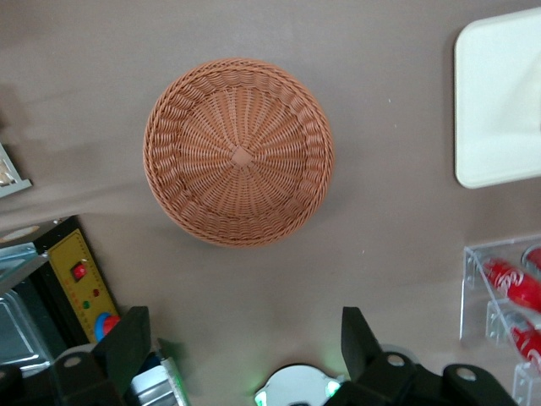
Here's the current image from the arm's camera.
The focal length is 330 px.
Lining up with the basket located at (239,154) — what's the left/right and up/down move for the gripper (centimeters)? Use signs: + is right and down. (-4, -8)
how far away is the basket from the camera in this shot
[centimeters] 54
